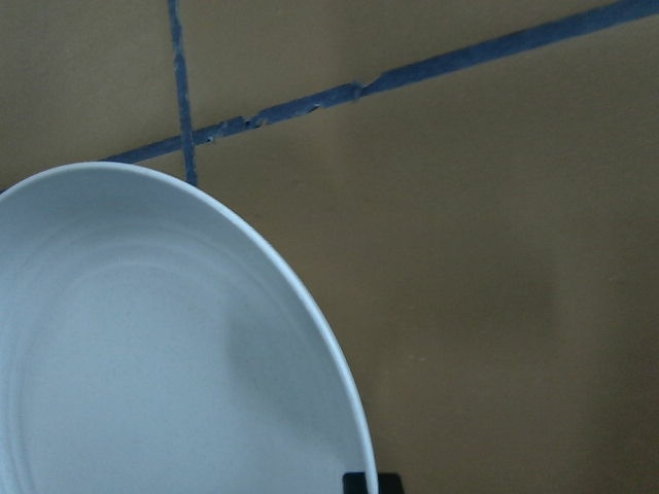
closer: the spot at pixel (418,140) or the spot at pixel (252,453): the spot at pixel (252,453)
spatial distance the spot at pixel (252,453) to the spot at pixel (361,54): 20.4 centimetres
camera range to the spot at pixel (404,191): 24.5 centimetres
the spot at pixel (361,54) minus the spot at pixel (566,176) depth: 4.6 centimetres
